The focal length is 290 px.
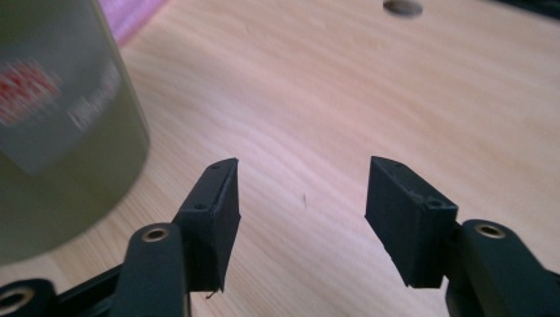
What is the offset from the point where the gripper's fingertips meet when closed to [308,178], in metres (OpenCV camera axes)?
(0.013, 0.009, 0.103)

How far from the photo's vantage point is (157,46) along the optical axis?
1.017 feet

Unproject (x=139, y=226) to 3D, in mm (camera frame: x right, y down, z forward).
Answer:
(-96, 47, 195)

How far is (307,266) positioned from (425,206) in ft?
0.411

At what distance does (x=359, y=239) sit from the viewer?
0.190 meters

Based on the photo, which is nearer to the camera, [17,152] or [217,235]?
[217,235]

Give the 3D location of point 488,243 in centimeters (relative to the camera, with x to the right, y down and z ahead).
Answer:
(4.5, 1.8, 6.1)

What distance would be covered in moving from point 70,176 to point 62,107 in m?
0.042

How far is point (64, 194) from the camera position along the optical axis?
0.543ft

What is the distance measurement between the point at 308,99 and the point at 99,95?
6.50 inches

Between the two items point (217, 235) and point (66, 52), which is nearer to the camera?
point (217, 235)

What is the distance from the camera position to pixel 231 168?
3.88 inches

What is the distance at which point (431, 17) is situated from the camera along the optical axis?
34.7 centimetres

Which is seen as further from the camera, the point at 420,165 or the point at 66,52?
the point at 420,165

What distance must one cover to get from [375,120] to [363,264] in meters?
0.124

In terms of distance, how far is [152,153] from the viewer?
0.752 feet

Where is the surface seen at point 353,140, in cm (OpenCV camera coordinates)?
(6.0, -1.5, 23.5)

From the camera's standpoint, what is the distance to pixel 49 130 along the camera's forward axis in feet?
0.465

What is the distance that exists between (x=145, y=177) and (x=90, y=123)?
65 mm

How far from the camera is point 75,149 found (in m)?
0.159

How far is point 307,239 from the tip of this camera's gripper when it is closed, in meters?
0.092

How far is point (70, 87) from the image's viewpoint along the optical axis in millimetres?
143

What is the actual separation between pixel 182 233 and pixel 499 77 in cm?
33.8

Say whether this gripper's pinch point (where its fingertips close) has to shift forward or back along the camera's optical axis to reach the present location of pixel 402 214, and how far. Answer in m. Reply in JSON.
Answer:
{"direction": "back", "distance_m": 0.033}

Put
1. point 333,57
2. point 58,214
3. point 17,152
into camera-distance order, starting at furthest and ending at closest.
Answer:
point 333,57, point 58,214, point 17,152

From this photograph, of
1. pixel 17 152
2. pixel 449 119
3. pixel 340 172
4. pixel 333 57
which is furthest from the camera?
pixel 333 57

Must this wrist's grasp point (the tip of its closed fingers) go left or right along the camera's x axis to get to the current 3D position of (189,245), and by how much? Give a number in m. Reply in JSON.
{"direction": "left", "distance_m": 0.031}
